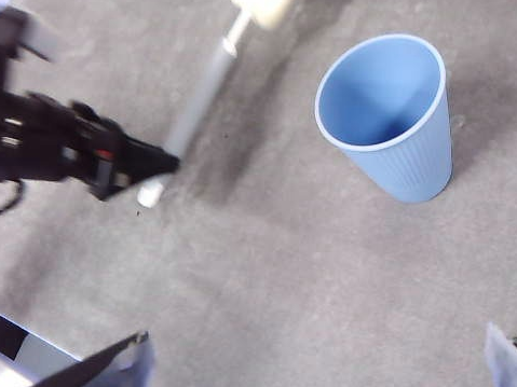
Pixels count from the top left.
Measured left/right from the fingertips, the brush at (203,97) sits 13 centimeters to the left.
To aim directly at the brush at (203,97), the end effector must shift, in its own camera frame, up.
